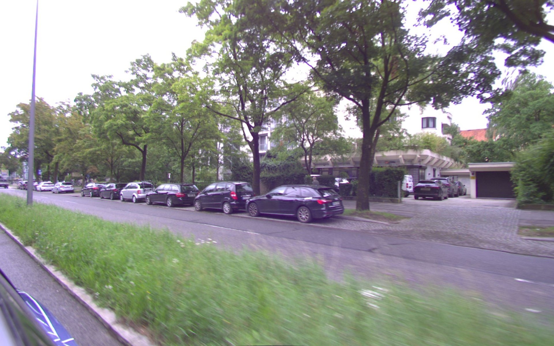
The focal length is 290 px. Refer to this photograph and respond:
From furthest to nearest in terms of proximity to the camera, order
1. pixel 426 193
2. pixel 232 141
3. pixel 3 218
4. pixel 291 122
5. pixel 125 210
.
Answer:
pixel 232 141 > pixel 291 122 > pixel 426 193 > pixel 125 210 > pixel 3 218

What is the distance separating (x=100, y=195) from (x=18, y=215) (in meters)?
19.7

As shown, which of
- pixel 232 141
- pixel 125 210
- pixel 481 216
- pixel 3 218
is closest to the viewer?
pixel 3 218

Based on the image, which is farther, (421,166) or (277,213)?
(421,166)

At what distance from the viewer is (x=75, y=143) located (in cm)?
3813

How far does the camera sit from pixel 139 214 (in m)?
13.7

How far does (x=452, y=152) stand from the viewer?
113 ft

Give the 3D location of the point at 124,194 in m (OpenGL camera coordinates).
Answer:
(-11.66, -1.71, -22.68)

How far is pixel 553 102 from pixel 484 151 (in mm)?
9466

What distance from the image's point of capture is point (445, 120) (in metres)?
37.9

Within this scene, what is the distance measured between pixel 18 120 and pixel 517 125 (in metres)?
71.4

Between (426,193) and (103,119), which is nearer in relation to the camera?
(426,193)

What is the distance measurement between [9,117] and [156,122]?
39.1 metres

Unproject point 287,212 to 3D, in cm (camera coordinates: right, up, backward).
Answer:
(61, -156, -1154)

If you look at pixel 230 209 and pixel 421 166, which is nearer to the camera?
pixel 230 209

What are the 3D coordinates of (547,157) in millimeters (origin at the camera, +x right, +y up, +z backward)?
(14462, 725, -15144)

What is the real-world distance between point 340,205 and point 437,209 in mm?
6889

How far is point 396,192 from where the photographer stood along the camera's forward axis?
18.8m

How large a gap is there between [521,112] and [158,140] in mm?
45883

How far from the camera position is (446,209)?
14987 millimetres

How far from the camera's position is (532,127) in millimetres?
34674

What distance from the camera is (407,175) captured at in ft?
61.4

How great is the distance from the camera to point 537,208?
14.0m
